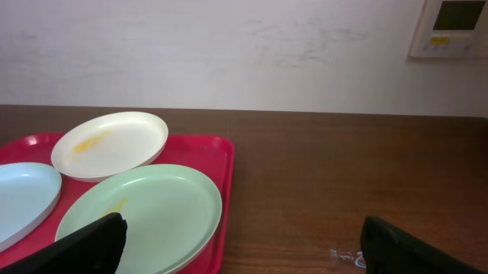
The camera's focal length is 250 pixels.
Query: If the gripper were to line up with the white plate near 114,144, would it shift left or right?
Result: Left.
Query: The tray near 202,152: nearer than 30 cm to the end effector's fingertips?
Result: No.
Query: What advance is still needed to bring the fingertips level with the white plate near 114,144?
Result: About 34.2 cm.
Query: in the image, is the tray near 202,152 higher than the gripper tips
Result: Yes.
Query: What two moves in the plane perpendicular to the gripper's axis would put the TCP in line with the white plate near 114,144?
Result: Left by 24.2 cm; down by 13.5 cm.
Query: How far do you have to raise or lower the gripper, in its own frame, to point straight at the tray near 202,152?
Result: Down by 14.4 cm.
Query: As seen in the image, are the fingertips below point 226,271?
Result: No.
